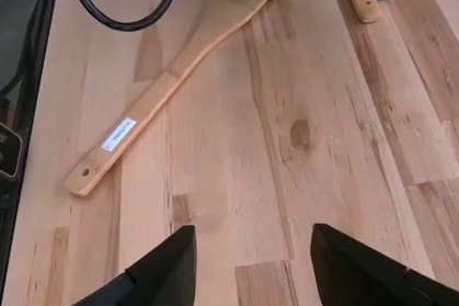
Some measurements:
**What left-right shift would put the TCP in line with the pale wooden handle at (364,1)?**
Looks like 12.2 cm right.

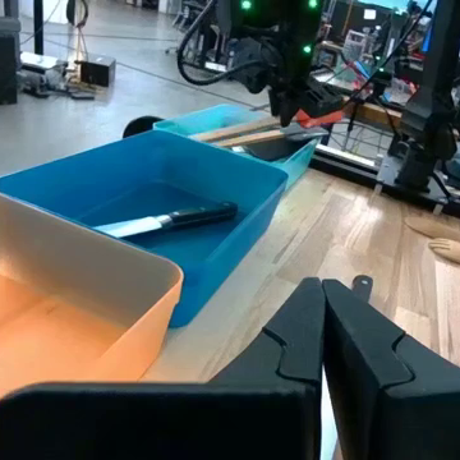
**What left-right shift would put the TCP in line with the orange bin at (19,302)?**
Looks like 20.7 cm left.

